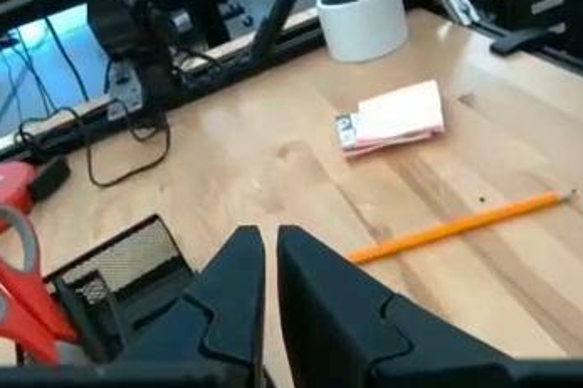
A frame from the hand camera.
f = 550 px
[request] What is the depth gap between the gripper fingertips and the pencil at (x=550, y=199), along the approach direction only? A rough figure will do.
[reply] About 23 cm
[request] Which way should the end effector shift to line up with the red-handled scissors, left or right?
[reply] Left
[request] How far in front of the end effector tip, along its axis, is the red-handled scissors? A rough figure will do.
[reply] About 19 cm
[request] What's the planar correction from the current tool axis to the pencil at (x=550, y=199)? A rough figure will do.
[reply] 21 cm right, 10 cm down
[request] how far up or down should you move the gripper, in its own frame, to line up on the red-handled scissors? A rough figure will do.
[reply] 16 cm down
